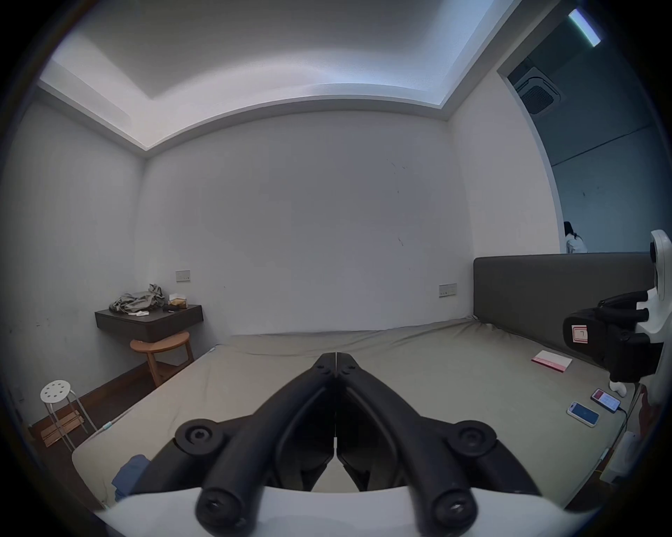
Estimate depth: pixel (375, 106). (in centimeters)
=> 133
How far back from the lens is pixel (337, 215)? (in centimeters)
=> 140
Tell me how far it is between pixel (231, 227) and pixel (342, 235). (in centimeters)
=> 86
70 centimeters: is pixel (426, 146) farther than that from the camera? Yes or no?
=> Yes
